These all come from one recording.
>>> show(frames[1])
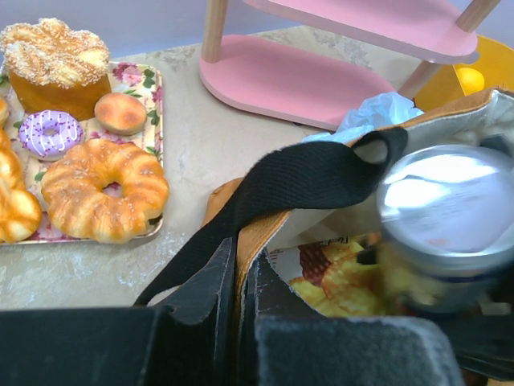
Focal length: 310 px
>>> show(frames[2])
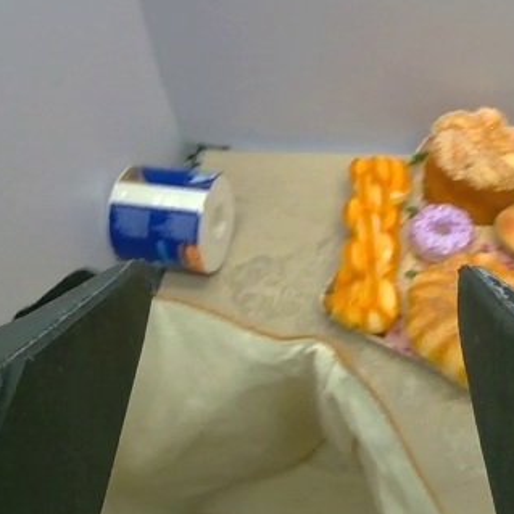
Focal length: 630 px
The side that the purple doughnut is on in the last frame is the right.
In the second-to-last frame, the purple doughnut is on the left.
